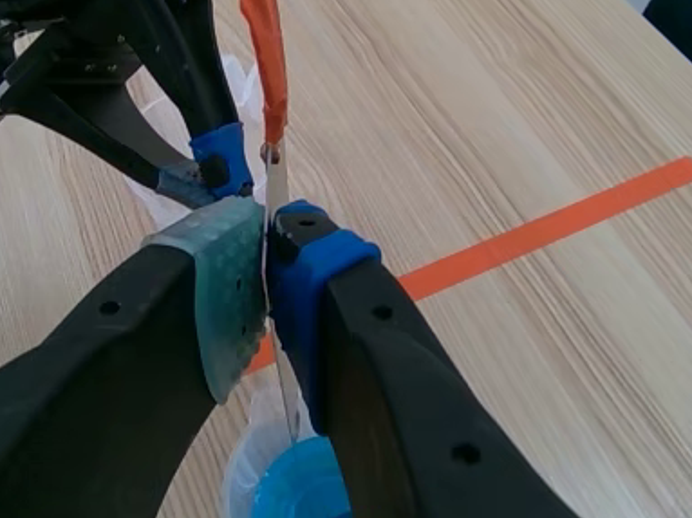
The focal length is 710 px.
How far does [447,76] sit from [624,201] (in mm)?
161

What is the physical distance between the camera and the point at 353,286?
97 millimetres

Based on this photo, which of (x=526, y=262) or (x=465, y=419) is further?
(x=526, y=262)

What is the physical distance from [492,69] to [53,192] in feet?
1.111

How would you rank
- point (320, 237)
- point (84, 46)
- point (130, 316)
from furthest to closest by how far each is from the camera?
point (84, 46), point (320, 237), point (130, 316)

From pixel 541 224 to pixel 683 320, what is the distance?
0.343 ft

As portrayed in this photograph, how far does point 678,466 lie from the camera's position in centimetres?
39.7

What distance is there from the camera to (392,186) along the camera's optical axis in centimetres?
49.0

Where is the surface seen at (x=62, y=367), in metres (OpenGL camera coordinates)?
(-0.031, -0.012, -0.076)

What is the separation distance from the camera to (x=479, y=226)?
0.473 m

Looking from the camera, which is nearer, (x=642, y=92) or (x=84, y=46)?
(x=84, y=46)

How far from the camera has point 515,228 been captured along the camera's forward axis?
47.2 cm

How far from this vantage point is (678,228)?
47.1 centimetres

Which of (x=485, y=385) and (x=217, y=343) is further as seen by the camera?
(x=485, y=385)

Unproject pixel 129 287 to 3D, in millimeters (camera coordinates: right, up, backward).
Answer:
(-28, -4, -92)

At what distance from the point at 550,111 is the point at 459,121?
0.069 metres

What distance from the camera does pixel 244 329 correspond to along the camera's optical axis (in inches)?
4.75

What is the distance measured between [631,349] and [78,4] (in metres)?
0.357

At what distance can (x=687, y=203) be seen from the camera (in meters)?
0.480

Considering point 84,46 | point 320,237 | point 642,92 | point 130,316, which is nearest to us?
point 130,316

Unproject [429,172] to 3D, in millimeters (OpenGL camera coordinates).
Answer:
(58, 61, -495)

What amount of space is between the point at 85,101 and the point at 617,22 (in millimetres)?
463

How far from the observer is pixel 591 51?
551 mm
